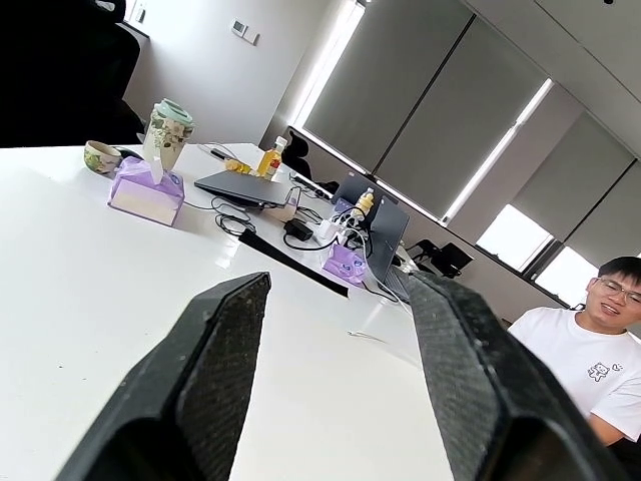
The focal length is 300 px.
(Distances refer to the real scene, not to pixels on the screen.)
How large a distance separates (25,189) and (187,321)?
52.8 cm

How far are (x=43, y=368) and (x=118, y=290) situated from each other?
0.413 ft

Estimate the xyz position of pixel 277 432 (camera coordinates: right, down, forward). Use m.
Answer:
(-0.056, 0.180, 0.319)

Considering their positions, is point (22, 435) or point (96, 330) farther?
point (96, 330)

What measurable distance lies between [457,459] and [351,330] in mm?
546

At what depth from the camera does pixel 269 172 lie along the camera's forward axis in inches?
46.69

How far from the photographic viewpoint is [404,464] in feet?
1.253

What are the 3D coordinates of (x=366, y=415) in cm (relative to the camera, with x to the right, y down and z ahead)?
(4.8, 21.4, 42.1)

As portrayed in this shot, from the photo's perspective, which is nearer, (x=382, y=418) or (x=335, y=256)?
(x=382, y=418)

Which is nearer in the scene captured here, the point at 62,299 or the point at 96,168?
the point at 62,299

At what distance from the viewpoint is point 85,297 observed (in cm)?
32.6

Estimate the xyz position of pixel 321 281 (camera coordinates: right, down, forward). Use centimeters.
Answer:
(-2.5, 5.0, 72.6)

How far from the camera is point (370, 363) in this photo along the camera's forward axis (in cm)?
53.8

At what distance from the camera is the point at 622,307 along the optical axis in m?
0.873

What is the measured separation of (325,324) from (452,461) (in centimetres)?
50.3

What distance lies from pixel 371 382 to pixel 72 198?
0.537 metres

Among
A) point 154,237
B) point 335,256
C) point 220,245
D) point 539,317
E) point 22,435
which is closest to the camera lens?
point 22,435

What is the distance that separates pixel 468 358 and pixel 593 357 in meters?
1.211

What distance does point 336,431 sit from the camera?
36.5 cm

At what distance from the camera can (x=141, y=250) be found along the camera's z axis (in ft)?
1.467

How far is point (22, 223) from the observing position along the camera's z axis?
1.177ft

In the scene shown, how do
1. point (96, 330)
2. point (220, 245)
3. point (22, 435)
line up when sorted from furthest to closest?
1. point (220, 245)
2. point (96, 330)
3. point (22, 435)

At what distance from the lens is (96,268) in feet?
1.211
